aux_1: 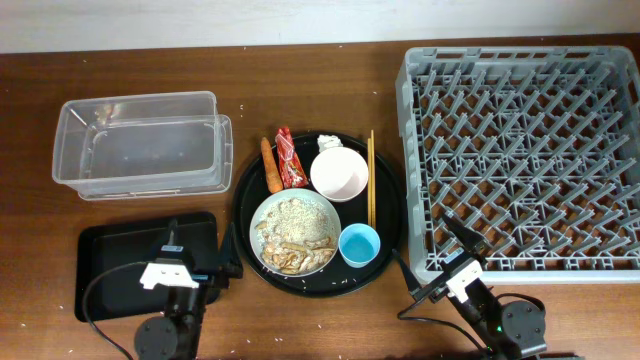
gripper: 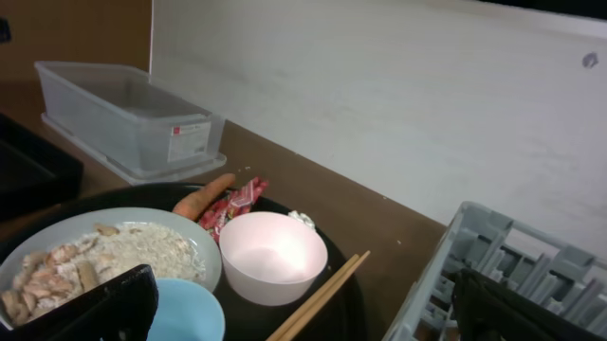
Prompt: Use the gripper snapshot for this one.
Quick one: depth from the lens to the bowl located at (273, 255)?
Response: About 390 millimetres.

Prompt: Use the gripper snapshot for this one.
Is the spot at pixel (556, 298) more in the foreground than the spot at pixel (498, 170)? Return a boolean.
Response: True

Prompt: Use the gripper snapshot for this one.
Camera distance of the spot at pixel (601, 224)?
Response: About 483 millimetres.

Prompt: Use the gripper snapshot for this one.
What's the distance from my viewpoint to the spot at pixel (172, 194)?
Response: About 454 millimetres.

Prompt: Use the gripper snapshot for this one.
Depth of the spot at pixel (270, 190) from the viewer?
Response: About 560 millimetres.

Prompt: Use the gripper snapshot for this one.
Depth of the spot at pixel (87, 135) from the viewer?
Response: About 527 millimetres.

